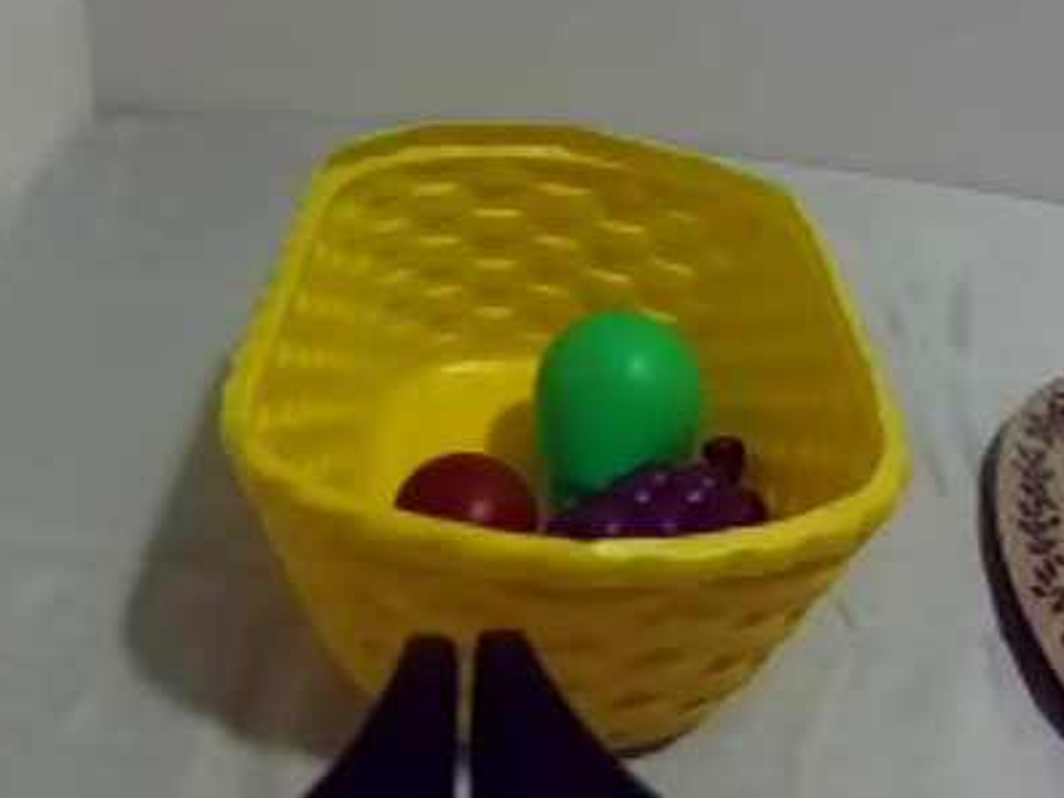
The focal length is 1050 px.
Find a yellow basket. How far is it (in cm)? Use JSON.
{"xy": [482, 229], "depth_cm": 41.1}
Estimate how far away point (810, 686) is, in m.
0.32
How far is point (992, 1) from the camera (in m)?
0.54
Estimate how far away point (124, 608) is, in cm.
34.2
